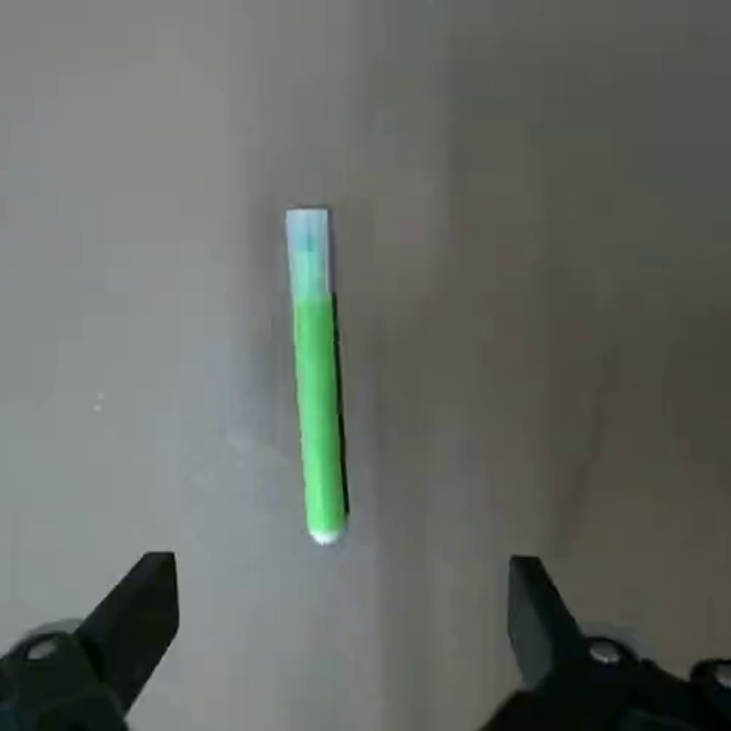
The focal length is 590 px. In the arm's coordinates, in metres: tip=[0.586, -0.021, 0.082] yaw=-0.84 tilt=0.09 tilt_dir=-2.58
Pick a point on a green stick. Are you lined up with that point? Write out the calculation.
Green stick: pixel (308, 224)
Where the gripper would land: (364, 450)
Gap right in the picture ≈ -0.018 m
Gap up in the picture ≈ 0.090 m
Picture right, in the arm's axes = (cos(yaw), sin(yaw)) = (cos(-0.84), sin(-0.84)) = (0.667, -0.745)
Picture up, in the arm's axes = (-sin(yaw), cos(yaw)) = (0.745, 0.667)
Move = gap right * picture right + gap up * picture up = -0.018 * (0.667, -0.745) + 0.090 * (0.745, 0.667) = (0.055, 0.073) m
Goal = tip + move = (0.586, -0.021) + (0.055, 0.073) = (0.641, 0.052) m
Length of the move = sqrt(0.055^2 + 0.073^2) = 0.091 m
Lined up (within 0.02 m)? 0.091 >= 0.02, so no
